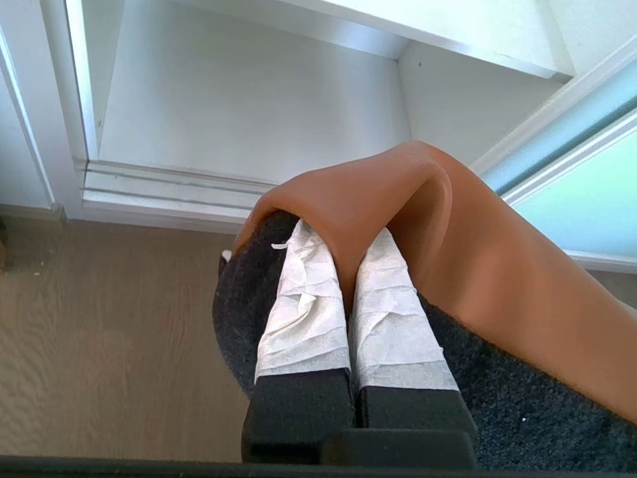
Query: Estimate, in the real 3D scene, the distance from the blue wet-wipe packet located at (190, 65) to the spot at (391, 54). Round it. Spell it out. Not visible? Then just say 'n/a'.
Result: n/a
